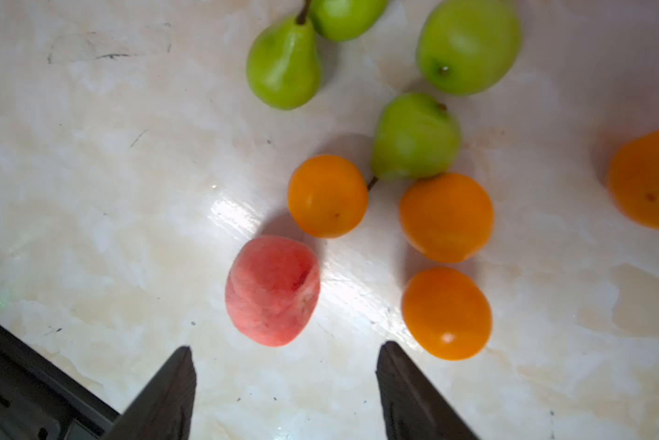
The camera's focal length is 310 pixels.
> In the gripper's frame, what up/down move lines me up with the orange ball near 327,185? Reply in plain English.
It's 1.4 in up in the gripper's frame.
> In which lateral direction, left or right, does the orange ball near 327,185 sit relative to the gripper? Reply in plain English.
Right.
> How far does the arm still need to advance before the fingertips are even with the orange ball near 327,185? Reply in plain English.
Roughly 1.6 in ahead of the tips.
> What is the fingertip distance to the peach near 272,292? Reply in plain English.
About 1.1 in from the peach near 272,292.
